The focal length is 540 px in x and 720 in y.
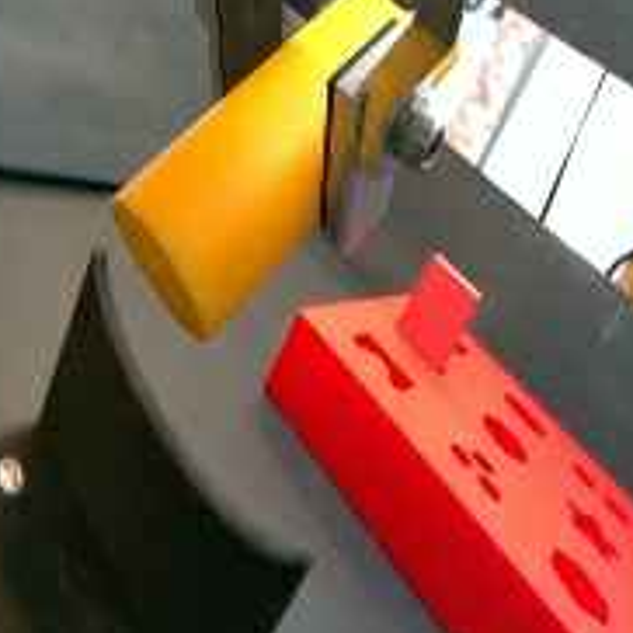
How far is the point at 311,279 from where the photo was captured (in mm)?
542

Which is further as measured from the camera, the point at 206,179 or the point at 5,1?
the point at 5,1

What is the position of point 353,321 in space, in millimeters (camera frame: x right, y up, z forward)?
(25, -2, 383)

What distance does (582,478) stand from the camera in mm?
447

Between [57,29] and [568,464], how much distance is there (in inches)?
18.28

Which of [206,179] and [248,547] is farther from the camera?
[248,547]

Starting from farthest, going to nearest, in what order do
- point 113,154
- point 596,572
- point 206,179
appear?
point 113,154 → point 596,572 → point 206,179

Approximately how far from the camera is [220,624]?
180 millimetres

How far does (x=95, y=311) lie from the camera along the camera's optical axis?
8.05 inches

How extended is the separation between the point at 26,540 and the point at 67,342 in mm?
58

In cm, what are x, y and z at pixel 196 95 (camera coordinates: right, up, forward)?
(-11.9, 16.4, 51.9)

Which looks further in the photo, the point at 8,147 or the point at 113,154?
the point at 113,154

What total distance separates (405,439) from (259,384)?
0.336 feet

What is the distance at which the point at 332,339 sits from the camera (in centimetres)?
34.3

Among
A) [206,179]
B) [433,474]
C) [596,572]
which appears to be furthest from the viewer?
[596,572]

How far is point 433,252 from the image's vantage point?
1.922ft

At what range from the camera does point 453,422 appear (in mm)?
366

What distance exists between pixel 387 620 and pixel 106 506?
156mm

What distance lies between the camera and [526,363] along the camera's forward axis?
54.6 centimetres

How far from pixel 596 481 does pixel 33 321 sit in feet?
1.36

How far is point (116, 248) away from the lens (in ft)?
1.22

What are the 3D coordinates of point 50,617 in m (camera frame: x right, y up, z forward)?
(-0.090, -0.076, 0.181)

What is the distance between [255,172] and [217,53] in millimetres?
30
